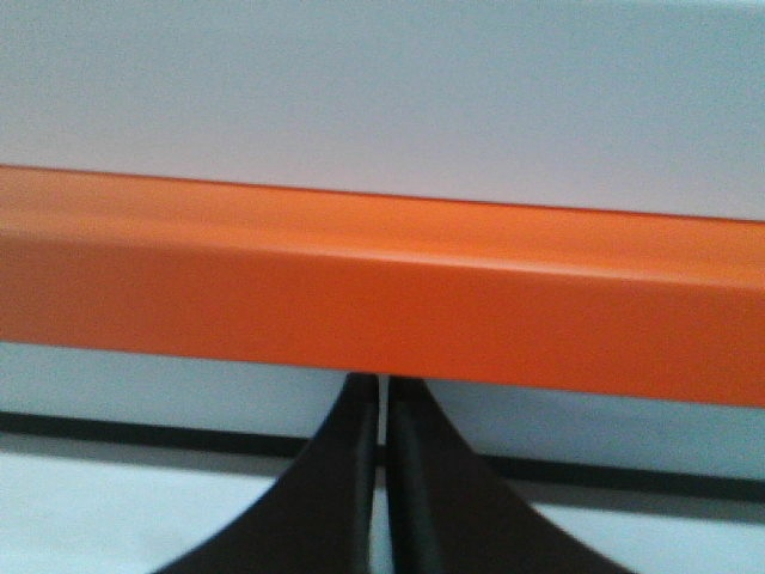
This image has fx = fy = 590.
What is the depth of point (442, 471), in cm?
8.2
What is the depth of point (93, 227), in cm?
9.2
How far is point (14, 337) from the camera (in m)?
0.098
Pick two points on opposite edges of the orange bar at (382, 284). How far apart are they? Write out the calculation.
True size ≈ 3.0 cm
Edge pixels: (376, 370), (389, 196)
Size in pixels = √((389 - 376)² + (370 - 196)²) = 174 px
